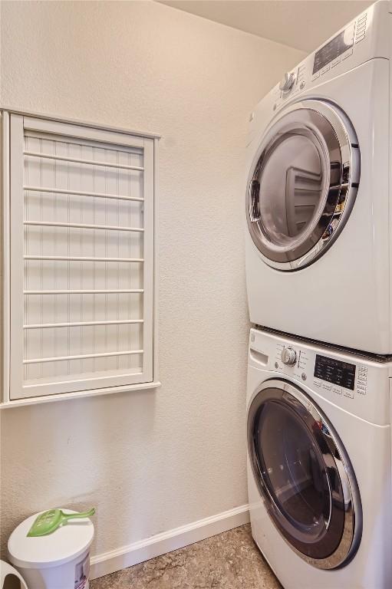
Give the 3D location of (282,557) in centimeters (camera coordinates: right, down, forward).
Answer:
(34, 104, 123)

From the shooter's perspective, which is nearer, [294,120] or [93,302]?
[294,120]

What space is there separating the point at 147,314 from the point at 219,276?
42 cm

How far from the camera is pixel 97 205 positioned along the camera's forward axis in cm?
132

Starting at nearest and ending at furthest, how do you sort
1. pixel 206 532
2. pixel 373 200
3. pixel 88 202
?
pixel 373 200
pixel 88 202
pixel 206 532

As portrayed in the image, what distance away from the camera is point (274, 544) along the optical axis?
1.29 m

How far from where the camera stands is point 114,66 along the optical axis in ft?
4.34

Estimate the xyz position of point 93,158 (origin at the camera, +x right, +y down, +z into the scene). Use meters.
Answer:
(-0.43, -0.57, 1.31)

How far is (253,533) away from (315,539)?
1.74 ft

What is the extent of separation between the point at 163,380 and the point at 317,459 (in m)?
0.70

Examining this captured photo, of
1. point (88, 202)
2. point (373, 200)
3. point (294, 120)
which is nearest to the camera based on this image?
point (373, 200)

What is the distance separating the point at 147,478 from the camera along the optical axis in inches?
56.3

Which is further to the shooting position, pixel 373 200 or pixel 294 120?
pixel 294 120

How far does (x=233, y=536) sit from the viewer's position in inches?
61.8

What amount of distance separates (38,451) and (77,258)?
781 mm

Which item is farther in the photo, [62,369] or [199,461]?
[199,461]

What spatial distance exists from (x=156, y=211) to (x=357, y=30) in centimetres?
89

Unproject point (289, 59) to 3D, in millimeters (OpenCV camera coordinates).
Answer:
(496, -1246, 1657)

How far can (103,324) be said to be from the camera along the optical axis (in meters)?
1.28

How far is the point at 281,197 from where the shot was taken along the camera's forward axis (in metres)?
1.22

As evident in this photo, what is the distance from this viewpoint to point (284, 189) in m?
1.20

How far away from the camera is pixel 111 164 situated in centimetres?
129

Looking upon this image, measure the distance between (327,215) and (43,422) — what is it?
1.30 metres
